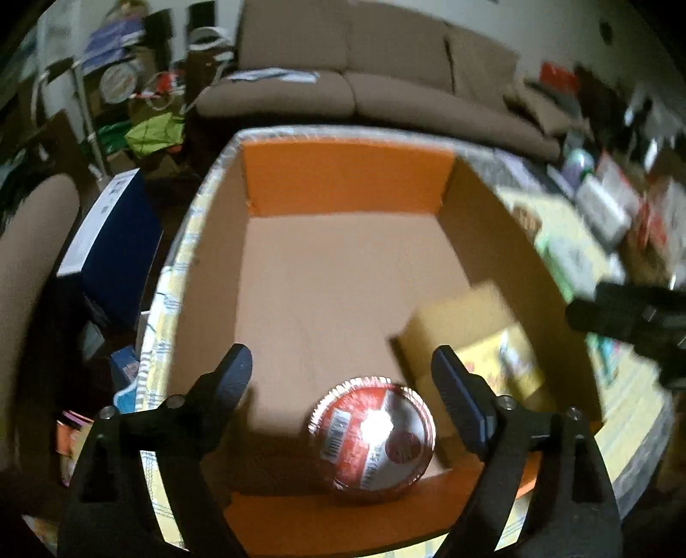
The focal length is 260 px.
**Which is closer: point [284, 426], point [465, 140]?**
point [284, 426]

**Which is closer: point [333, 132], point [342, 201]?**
point [342, 201]

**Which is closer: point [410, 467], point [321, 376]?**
point [410, 467]

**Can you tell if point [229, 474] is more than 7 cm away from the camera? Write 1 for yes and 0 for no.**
1

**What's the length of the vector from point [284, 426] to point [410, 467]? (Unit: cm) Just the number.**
9.2

